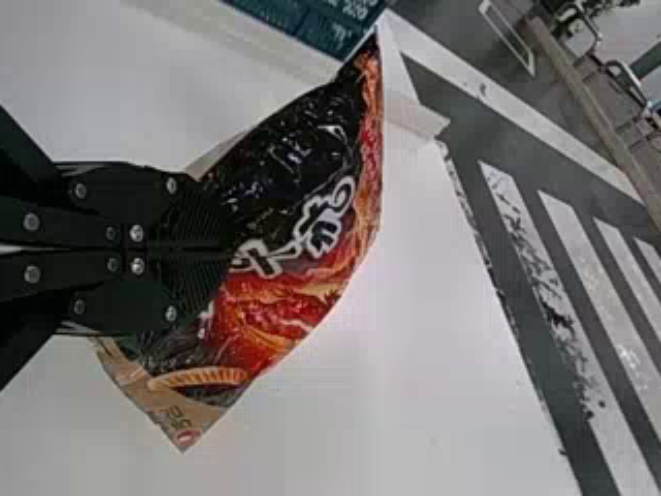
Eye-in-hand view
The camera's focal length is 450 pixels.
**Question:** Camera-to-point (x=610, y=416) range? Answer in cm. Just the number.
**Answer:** 218

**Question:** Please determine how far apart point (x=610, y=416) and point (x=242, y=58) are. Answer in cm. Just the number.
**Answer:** 249

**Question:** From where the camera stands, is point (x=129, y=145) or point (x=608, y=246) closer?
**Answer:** point (x=129, y=145)

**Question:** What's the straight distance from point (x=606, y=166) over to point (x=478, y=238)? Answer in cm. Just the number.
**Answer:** 413

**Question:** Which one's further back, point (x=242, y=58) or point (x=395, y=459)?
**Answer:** point (x=242, y=58)

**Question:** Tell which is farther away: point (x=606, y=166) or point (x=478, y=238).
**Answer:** point (x=606, y=166)

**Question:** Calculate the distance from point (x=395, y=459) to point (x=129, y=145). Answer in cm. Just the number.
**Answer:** 36

